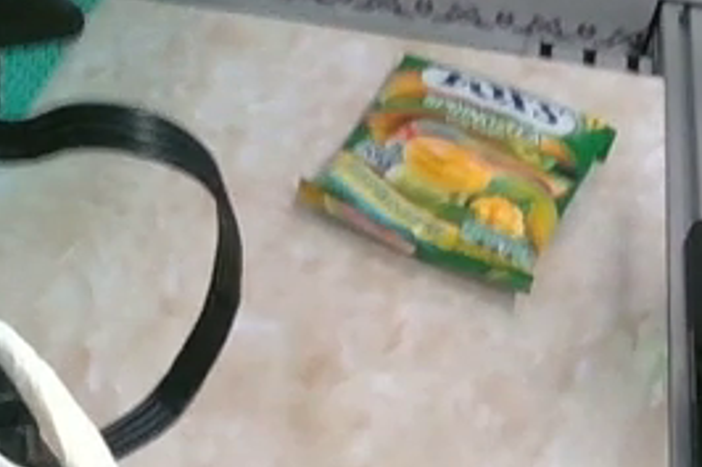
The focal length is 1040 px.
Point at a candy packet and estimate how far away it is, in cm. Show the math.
Position in the image: (460, 167)
Edges: (353, 131), (564, 208)
Size in pixels = sqrt((564 - 353)^2 + (208 - 131)^2) = 225 px
Physical size ≈ 12.6 cm
Distance from the camera = focal length * physical size / size in pixels = 1040 * 12.6 / 225 = 58.2 cm
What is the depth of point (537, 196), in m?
0.56
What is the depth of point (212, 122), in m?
0.62
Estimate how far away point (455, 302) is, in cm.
54.4
